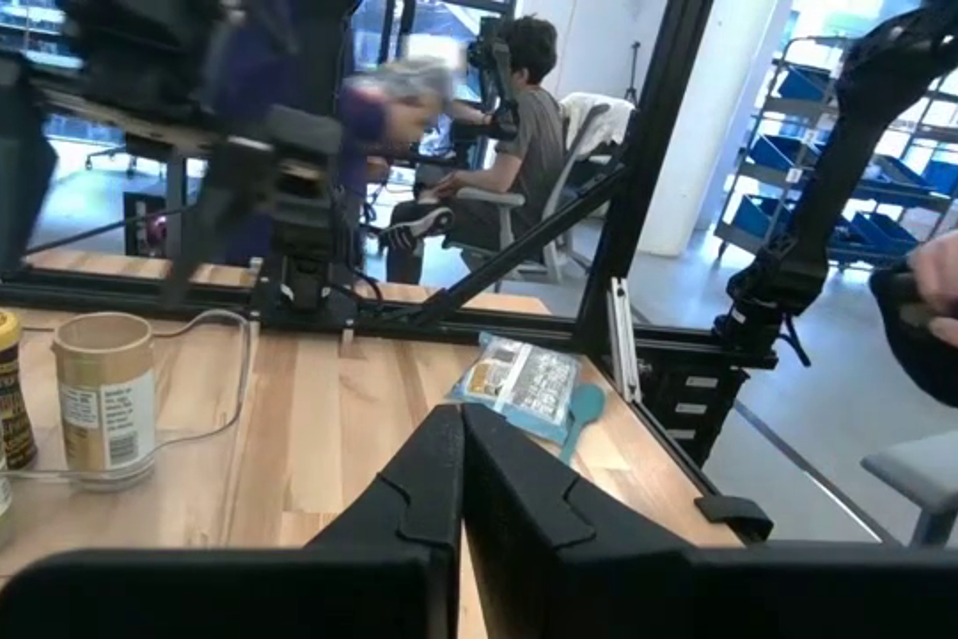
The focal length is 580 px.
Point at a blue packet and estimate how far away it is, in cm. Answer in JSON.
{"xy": [522, 375], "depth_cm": 57.3}
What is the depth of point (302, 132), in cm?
25.4
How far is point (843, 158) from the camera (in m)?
0.644
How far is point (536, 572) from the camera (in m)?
0.062
